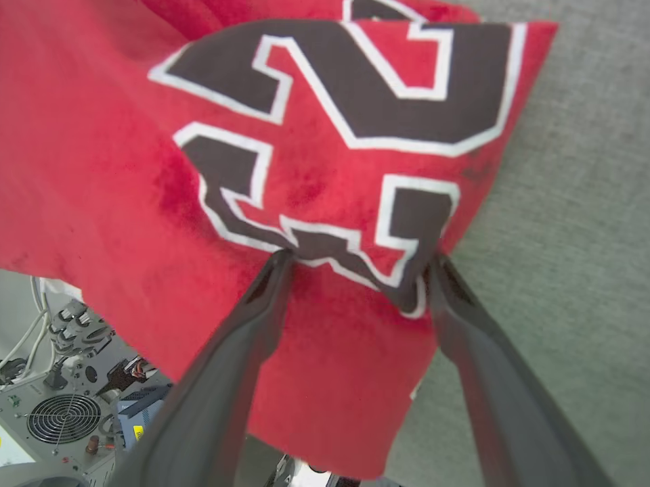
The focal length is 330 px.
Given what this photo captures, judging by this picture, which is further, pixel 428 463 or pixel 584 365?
pixel 428 463

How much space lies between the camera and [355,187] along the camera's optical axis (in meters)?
0.077

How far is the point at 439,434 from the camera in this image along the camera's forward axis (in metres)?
0.124

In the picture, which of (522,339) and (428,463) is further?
(428,463)

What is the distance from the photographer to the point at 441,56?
6.8 centimetres

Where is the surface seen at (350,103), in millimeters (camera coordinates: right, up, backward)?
(6, 32, -76)

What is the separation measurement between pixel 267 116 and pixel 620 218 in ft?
0.332

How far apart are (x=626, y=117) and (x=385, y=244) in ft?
0.251

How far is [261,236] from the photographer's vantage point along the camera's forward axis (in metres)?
0.103

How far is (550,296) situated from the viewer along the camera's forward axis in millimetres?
98

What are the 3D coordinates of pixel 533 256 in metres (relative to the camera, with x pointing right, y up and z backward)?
(0.064, -0.004, -0.097)

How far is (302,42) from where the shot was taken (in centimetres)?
7.9

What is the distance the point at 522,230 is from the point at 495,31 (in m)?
0.058

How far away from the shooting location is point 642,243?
8.5cm

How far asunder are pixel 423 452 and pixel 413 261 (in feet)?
0.304

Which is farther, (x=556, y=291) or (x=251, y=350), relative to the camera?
(x=556, y=291)

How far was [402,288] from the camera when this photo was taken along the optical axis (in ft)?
0.295

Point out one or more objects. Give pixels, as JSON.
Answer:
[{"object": "soft folded garment", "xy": [91, 170]}]
